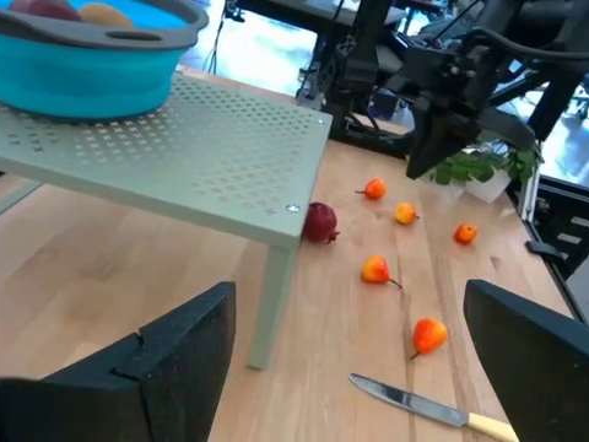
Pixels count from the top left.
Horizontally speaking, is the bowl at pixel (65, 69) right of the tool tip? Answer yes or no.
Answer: No.
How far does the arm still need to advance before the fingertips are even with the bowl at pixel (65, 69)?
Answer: Measured along the approach axis, the fingertips are short of the bowl at pixel (65, 69) by 17.0 cm.
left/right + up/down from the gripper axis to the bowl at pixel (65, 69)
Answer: To center the bowl at pixel (65, 69) on the tool axis, the gripper moves 16.7 cm left and 6.3 cm up.
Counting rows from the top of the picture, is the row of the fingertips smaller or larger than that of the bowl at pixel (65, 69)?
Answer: The row number is larger for the fingertips.
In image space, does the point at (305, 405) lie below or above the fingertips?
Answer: In the image, the point at (305, 405) is below the fingertips.
